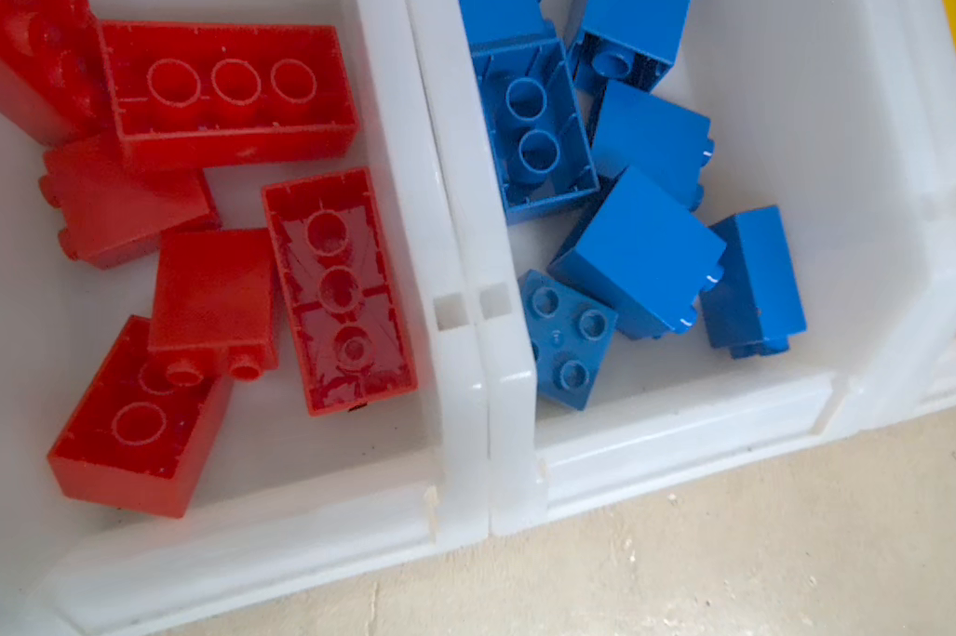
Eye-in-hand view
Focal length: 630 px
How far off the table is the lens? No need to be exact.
0.21 meters
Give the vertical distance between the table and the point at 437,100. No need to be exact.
0.08 meters
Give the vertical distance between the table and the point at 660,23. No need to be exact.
0.03 meters
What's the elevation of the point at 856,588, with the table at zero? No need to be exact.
0.00 meters
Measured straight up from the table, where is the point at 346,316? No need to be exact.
0.02 meters
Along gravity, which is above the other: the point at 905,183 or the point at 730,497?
The point at 905,183
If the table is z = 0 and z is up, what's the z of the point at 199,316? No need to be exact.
0.03 meters
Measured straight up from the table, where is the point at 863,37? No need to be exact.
0.07 meters
